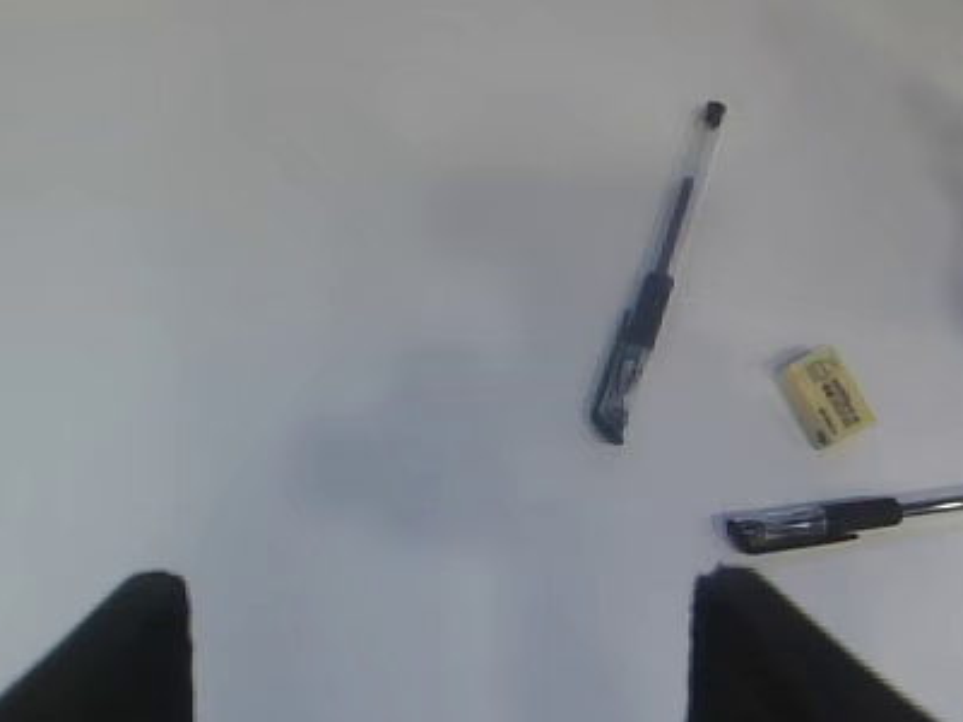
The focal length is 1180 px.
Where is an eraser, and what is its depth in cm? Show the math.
Pixel: (819, 388)
Edges: (803, 354), (844, 436)
Apparent size = √((844 - 803)² + (436 - 354)²) = 92 px
Actual size ≈ 3.2 cm
Distance from the camera = focal length · actual size / apparent size = 1180 · 3.2 / 92 = 41.0 cm
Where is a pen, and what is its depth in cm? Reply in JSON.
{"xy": [802, 525], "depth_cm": 41.4}
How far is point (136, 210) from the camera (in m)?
0.390
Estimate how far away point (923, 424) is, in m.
0.450
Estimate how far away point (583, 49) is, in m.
0.464
